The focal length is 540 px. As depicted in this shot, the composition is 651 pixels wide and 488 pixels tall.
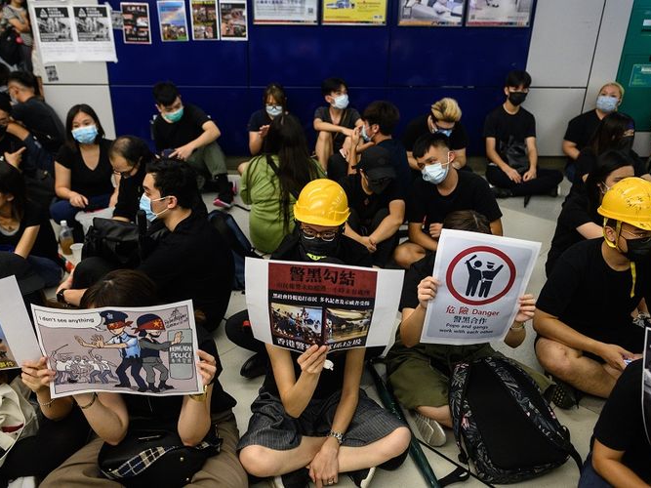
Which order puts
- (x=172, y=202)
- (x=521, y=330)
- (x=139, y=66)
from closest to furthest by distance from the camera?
(x=521, y=330) → (x=172, y=202) → (x=139, y=66)

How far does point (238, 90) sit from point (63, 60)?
179cm

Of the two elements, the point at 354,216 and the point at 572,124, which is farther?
the point at 572,124

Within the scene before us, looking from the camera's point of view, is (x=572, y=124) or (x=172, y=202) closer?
(x=172, y=202)

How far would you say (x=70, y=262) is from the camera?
391 centimetres

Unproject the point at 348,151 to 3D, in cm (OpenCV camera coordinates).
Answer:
(19, -76, 441)

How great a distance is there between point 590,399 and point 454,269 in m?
1.27

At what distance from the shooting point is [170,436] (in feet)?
6.29

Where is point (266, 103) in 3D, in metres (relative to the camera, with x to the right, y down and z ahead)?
(-0.57, -1.37, 5.25)

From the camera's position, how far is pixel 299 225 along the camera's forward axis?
8.03ft

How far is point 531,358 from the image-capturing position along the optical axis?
10.1ft

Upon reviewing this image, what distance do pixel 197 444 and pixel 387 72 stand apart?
4608 millimetres

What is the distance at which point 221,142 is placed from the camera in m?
5.88

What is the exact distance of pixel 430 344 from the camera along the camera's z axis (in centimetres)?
261

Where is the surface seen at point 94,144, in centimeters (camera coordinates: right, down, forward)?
(-184, -79, 424)

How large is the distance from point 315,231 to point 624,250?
1.32 m

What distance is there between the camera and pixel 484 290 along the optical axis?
2123mm

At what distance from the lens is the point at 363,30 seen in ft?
17.9

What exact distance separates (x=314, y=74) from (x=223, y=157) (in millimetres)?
1303

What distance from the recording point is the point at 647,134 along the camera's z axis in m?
6.05

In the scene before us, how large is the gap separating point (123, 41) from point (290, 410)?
470 centimetres

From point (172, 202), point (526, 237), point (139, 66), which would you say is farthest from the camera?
point (139, 66)

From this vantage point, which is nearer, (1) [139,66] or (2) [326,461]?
(2) [326,461]
